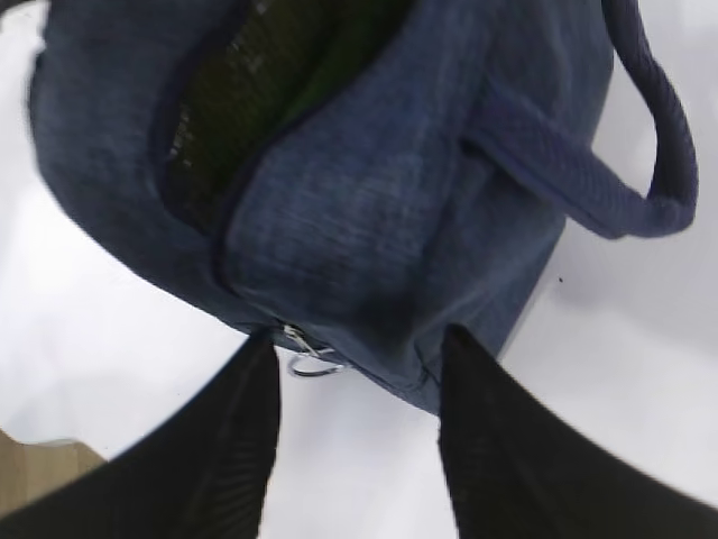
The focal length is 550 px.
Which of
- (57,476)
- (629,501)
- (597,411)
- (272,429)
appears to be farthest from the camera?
(57,476)

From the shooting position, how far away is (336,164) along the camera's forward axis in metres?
0.12

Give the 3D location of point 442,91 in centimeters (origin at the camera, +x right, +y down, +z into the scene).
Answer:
(1.6, -3.2, 11.1)

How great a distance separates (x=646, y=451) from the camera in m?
0.23

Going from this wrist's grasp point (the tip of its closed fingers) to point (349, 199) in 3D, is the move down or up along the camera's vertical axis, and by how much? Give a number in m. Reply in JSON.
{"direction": "up", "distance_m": 0.036}

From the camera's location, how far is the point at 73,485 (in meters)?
0.07

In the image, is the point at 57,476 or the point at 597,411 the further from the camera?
the point at 57,476

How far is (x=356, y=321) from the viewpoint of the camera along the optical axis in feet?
0.41

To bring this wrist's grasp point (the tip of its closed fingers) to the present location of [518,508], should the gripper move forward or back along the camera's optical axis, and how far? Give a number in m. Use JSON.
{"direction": "back", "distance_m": 0.055}

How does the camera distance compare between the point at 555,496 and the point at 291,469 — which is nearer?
the point at 555,496

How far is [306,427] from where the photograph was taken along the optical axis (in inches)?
11.51

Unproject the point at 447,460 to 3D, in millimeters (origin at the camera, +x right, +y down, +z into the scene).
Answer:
(17, 42, 110)

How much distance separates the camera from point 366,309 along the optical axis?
122mm

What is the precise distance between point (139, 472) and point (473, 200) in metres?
0.08

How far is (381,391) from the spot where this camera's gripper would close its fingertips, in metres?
0.17

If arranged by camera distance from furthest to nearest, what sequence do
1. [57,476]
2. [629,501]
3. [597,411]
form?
1. [57,476]
2. [597,411]
3. [629,501]

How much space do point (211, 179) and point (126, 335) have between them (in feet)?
0.92

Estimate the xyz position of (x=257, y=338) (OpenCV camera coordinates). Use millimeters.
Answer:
(-21, 18, 110)

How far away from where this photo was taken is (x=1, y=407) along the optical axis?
39.3 centimetres

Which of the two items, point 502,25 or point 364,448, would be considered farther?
point 364,448

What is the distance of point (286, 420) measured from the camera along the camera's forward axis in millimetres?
299

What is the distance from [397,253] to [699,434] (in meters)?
0.19

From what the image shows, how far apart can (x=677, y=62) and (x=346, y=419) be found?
26.0cm

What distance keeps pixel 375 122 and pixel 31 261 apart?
1.385 ft

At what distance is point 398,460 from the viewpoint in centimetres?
26.8

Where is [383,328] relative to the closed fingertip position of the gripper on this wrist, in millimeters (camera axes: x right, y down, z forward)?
(6, -7, 5)

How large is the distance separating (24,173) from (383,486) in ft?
1.40
